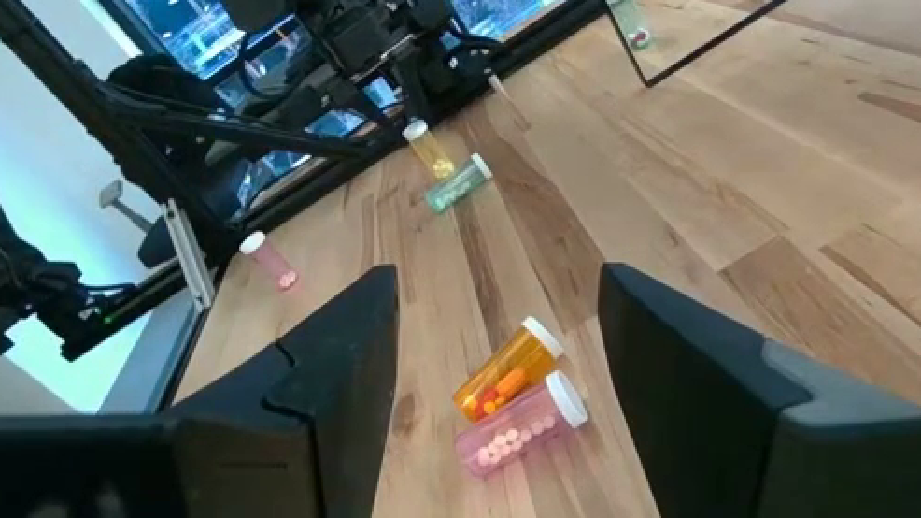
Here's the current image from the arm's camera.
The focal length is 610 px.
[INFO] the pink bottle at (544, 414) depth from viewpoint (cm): 30
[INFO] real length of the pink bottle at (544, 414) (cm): 7
